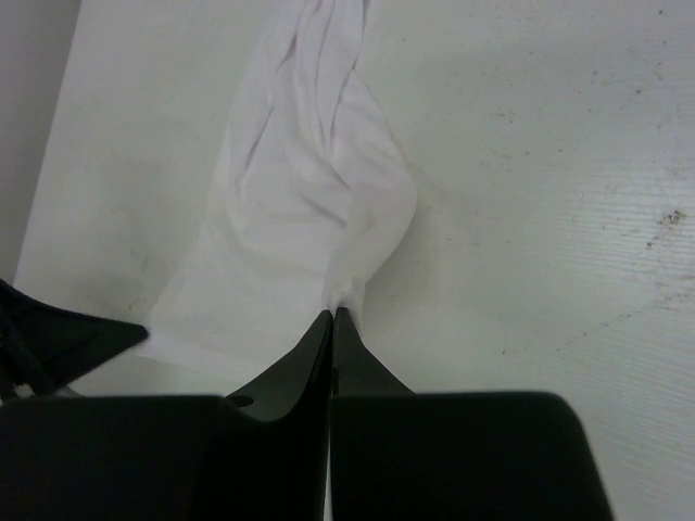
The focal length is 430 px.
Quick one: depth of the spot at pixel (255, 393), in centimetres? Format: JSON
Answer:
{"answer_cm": 8}
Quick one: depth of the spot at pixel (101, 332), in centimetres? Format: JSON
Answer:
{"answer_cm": 32}
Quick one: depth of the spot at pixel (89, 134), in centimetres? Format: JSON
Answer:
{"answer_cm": 54}
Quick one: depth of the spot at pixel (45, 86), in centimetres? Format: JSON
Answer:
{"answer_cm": 66}
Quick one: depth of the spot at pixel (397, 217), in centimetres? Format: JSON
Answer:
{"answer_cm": 30}
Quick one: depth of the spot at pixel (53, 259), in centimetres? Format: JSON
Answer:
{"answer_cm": 55}
